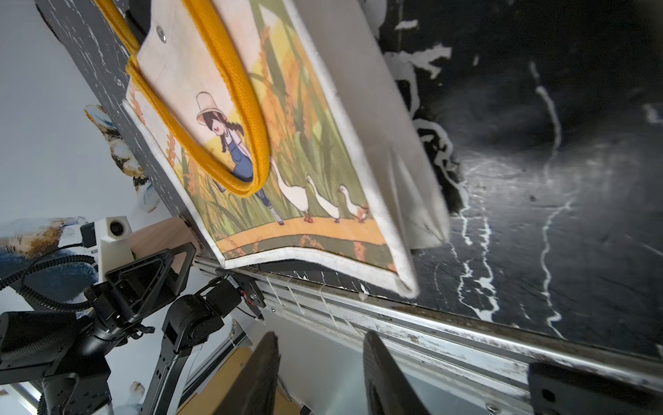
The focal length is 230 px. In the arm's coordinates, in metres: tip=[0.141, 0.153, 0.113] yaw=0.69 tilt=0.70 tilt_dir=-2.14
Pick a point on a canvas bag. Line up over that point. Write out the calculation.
Canvas bag: pixel (344, 203)
Going straight down, the gripper lands at: (390, 250)
Gap right in the image ≈ -0.038 m
Gap up in the image ≈ 0.009 m
Image right, in the arm's axes = (cos(yaw), sin(yaw)) = (cos(0.69), sin(0.69)) = (0.771, 0.637)
Image up, in the arm's axes = (-sin(yaw), cos(yaw)) = (-0.637, 0.771)
Move = gap right · image right + gap up · image up = -0.038 · (0.771, 0.637) + 0.009 · (-0.637, 0.771) = (-0.035, -0.017) m
Goal = tip + move = (0.141, 0.153) + (-0.035, -0.017) = (0.106, 0.136) m
Length of the move = √((-0.035)² + (-0.017)²) = 0.039 m
Lined up already (within 0.02 m)? 0.039 ≥ 0.02, so no
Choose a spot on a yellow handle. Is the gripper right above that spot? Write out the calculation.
Yellow handle: pixel (203, 13)
Going straight down, the gripper lands at: (390, 250)
Gap right in the image ≈ -0.128 m
Gap up in the image ≈ 0.099 m
Image right, in the arm's axes = (cos(yaw), sin(yaw)) = (cos(0.69), sin(0.69)) = (0.771, 0.637)
Image up, in the arm's axes = (-sin(yaw), cos(yaw)) = (-0.637, 0.771)
Move = gap right · image right + gap up · image up = -0.128 · (0.771, 0.637) + 0.099 · (-0.637, 0.771) = (-0.162, -0.005) m
Goal = tip + move = (0.141, 0.153) + (-0.162, -0.005) = (-0.021, 0.148) m
Length of the move = √((-0.162)² + (-0.005)²) = 0.162 m
Lined up (within 0.02 m)? 0.162 ≥ 0.02, so no
